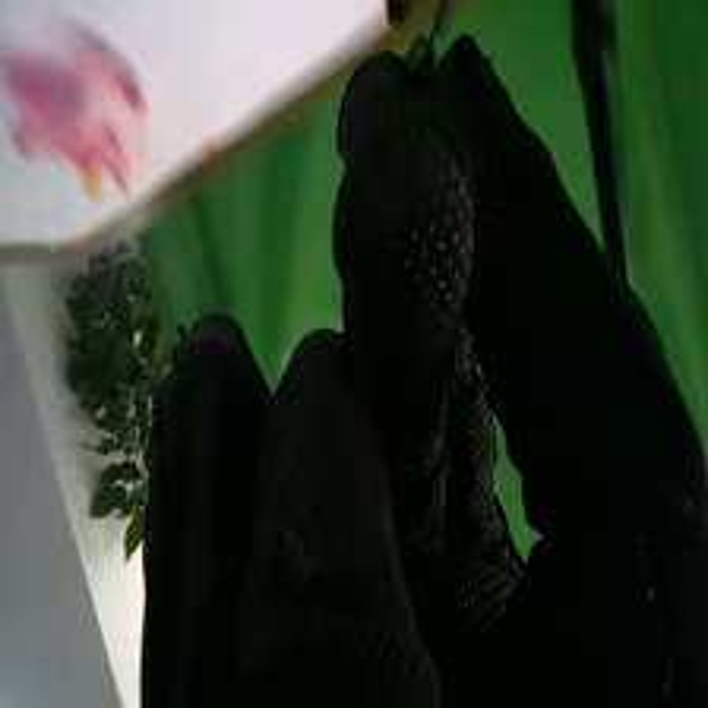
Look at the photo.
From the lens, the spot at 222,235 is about 1.33 metres away.
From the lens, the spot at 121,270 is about 2.63 metres away.
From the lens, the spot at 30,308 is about 2.36 metres away.
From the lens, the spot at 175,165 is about 0.28 metres away.
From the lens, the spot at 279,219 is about 1.31 metres away.
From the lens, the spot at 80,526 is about 2.47 metres away.
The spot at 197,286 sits 1.35 metres from the camera.
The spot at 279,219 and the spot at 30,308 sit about 2.17 metres from each other.
